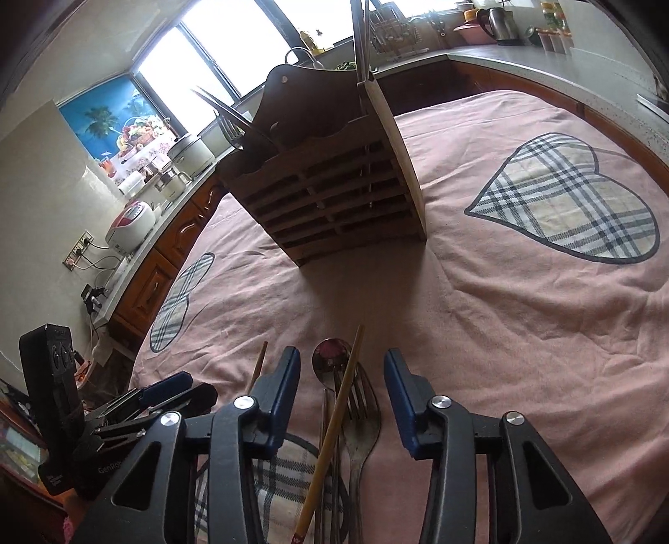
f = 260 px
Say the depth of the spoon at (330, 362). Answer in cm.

I'd say 16.7 cm.

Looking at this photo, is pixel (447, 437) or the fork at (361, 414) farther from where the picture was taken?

Probably the fork at (361, 414).

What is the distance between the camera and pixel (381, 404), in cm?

Its depth is about 14.5 cm.

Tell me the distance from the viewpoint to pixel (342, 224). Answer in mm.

Pixel (342, 224) sits about 221 mm away.

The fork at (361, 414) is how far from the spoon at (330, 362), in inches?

They're about 1.6 in apart.

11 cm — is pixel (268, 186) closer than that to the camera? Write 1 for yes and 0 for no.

0

